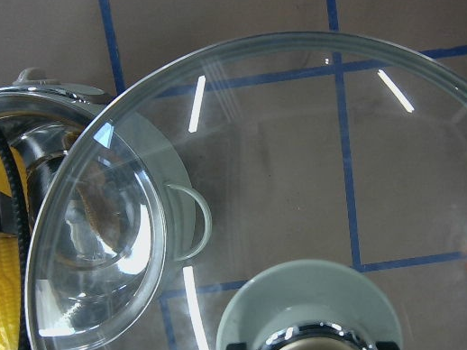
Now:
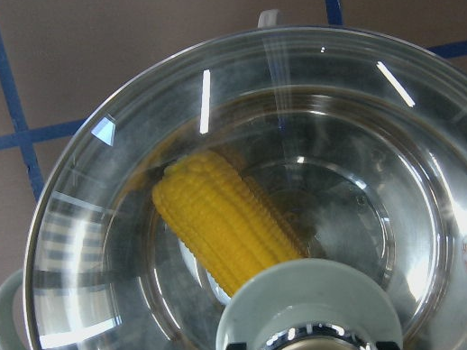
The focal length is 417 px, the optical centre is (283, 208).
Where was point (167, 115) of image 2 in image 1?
out of view
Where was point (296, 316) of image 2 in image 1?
moved
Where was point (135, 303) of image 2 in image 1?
out of view
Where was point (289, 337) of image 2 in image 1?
moved
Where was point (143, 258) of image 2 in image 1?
out of view
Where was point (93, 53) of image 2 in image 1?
out of view
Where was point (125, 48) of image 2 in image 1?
out of view
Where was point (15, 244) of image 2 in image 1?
out of view
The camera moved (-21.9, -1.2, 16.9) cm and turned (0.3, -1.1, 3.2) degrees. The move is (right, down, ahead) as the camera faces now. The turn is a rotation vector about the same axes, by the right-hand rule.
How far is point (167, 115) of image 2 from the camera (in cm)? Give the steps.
Same point in image 1: out of view, so can't triangulate
Depth ≈ 18.0 cm
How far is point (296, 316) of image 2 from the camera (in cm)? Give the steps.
Same point in image 1: it moved, so can't triangulate
Depth ≈ 14.3 cm
